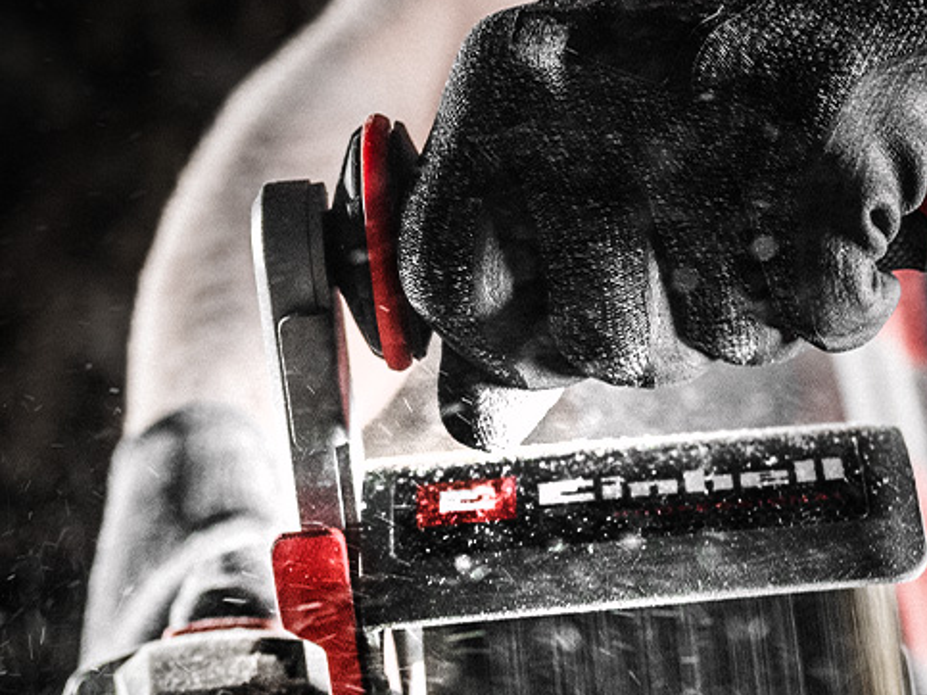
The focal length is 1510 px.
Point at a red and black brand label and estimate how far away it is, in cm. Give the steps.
Location: (630, 496)
Opposite edges: (392, 523), (864, 473)
Size in pixels = sqrt((864 - 392)^2 + (523 - 473)^2) = 475 px
Actual size ≈ 10.9 cm
Distance = focal length * actual size / size in pixels = 1510 * 10.9 / 475 = 34.7 cm
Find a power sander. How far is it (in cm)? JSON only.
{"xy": [534, 694], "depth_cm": 34.5}
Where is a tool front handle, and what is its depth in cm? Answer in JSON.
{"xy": [392, 185], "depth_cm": 37.9}
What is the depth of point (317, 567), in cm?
35.5
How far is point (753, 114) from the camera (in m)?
0.357
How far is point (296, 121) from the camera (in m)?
0.416
